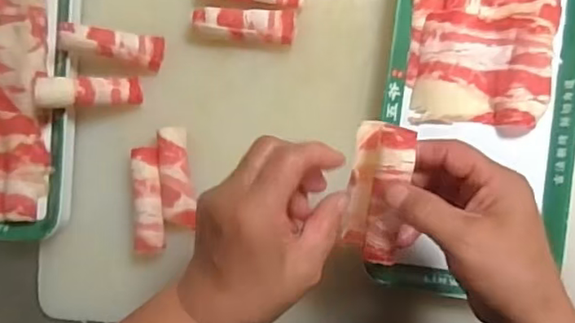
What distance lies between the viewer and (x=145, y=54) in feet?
1.52

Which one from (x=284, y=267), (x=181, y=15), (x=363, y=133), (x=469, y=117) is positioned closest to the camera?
(x=284, y=267)

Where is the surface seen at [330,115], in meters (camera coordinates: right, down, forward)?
(0.032, -0.035, 0.456)

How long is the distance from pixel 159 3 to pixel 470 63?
246 millimetres

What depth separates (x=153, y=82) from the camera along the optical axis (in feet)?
1.55

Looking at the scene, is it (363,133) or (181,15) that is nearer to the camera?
(363,133)

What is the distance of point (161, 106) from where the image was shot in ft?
1.54

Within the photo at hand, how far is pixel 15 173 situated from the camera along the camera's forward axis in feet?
1.51

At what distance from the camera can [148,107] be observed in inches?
18.55

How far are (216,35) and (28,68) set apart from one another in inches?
5.81

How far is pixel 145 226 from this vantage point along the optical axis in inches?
17.48

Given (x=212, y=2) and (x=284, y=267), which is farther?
(x=212, y=2)

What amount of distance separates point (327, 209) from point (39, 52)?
0.27 meters

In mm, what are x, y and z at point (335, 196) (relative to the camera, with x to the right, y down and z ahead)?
(28, 20, 343)

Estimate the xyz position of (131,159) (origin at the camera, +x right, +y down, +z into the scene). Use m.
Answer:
(-0.121, -0.001, 0.462)

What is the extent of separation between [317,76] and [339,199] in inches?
5.89

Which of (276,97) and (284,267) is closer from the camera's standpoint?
(284,267)

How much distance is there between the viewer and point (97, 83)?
0.45m

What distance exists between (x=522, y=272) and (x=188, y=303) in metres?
0.18

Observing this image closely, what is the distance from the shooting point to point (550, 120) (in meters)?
0.43

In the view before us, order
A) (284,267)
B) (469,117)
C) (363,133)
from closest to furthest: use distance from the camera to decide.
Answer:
(284,267)
(363,133)
(469,117)

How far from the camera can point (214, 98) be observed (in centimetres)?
47.0

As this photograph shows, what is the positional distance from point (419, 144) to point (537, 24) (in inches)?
5.78
